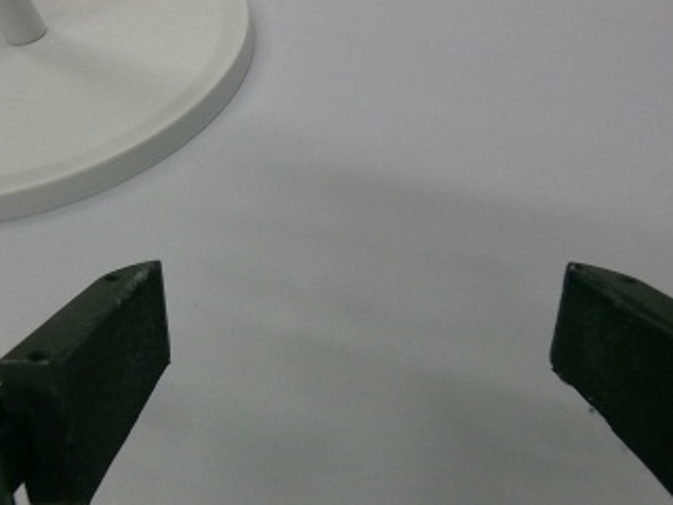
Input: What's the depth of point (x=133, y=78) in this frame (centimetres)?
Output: 18.3 cm
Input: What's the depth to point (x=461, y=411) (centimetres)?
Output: 12.0 cm
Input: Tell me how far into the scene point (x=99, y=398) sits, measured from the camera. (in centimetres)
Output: 6.6 cm
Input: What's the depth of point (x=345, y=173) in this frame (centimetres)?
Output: 16.6 cm
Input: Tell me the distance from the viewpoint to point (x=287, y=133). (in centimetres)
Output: 17.7 cm
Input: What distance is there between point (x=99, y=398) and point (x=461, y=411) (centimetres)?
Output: 8.8 cm
